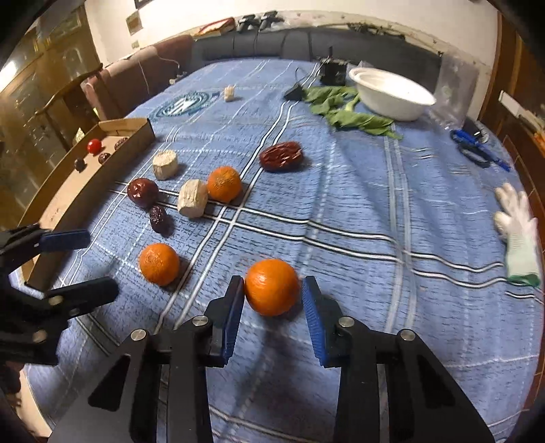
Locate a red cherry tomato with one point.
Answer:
(94, 146)

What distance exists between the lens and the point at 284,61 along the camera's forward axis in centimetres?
45.2

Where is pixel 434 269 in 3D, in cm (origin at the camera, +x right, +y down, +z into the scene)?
(13.2, 3.4, 12.8)

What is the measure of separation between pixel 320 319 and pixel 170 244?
5.49 inches

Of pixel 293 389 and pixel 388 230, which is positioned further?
pixel 388 230

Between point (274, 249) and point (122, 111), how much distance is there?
1262 millimetres

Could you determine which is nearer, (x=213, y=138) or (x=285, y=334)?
(x=285, y=334)

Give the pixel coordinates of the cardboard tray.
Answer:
(61, 201)

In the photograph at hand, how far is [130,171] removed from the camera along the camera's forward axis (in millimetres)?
237

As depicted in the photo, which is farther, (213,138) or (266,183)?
(213,138)

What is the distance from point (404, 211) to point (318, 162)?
9.5cm

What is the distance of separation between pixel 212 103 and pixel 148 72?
1.392 m

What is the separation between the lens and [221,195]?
0.172 m

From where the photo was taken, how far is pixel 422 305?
0.115m

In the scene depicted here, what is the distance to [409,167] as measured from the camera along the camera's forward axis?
7.52 inches

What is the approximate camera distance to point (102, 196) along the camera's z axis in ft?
0.705

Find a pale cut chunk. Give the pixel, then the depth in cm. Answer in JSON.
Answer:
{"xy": [193, 198], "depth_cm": 16.4}

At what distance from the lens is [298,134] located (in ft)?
0.760

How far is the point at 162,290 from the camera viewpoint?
14.3cm

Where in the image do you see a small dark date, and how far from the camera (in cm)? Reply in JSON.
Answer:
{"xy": [159, 217], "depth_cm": 16.5}

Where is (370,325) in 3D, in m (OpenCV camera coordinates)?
(0.065, 0.064, 0.116)
